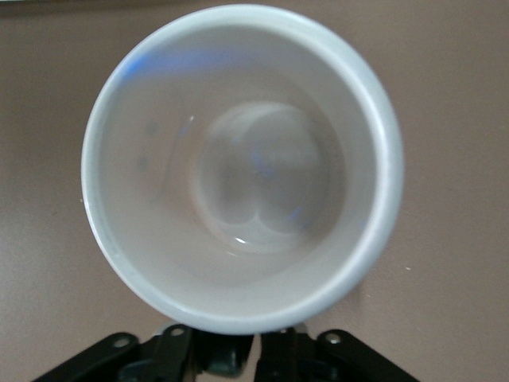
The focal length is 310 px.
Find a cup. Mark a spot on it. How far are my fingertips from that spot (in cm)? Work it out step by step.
Where the fingertips would meet: at (236, 304), depth ≈ 16.4 cm
Cup: at (242, 157), depth ≈ 17.5 cm
Forward = object depth - fingertip depth = 17.5 - 16.4 = 1.1 cm
Right of the fingertips ≈ 0.3 cm
Down from the fingertips ≈ -8.0 cm
Distance = √(forward² + right² + down²) = √(1.1² + 0.3² + (-8.0)²) = 8.1 cm
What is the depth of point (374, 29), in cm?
16.5
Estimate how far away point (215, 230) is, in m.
0.175
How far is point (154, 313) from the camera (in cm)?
18.3
